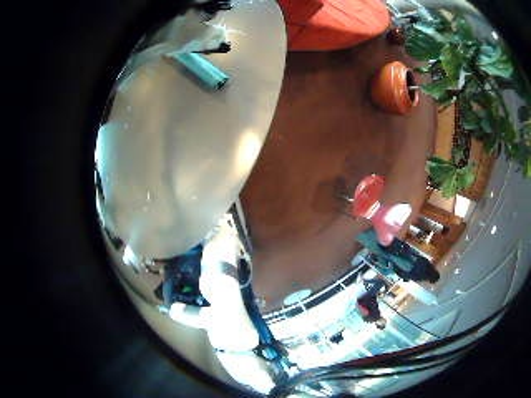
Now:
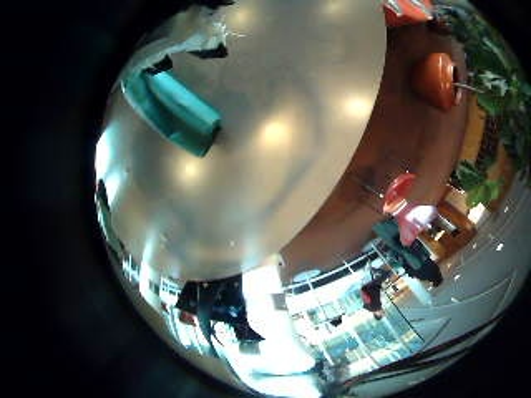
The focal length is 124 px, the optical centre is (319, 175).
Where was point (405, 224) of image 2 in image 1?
[384, 226]
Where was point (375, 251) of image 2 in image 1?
[366, 263]
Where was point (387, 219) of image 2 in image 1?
[369, 227]
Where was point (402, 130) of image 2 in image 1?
[366, 139]
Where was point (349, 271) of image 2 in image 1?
[341, 287]
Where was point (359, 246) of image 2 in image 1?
[346, 259]
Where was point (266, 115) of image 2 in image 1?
[216, 112]
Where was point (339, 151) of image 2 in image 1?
[254, 129]
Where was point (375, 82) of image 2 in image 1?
[273, 90]
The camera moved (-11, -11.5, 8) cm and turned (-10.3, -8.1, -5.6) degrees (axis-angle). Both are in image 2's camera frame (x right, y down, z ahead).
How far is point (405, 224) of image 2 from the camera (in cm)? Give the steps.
In image 1: (384, 226)
Lens distortion: too large to triangulate
Depth by eye ≈ 93.9 cm
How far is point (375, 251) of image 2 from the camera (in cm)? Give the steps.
In image 1: (366, 263)
Lens distortion: too large to triangulate
Depth by eye ≈ 280.1 cm
